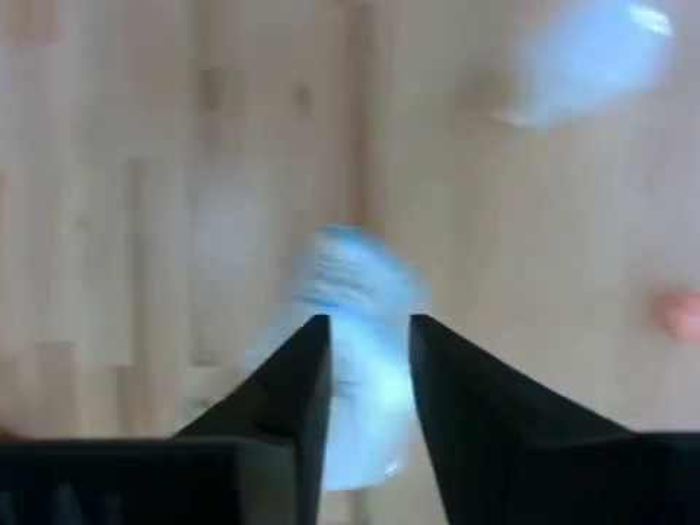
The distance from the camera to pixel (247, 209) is 0.352 m.
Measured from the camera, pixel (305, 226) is 0.357 m away.
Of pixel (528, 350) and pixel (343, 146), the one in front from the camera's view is pixel (528, 350).
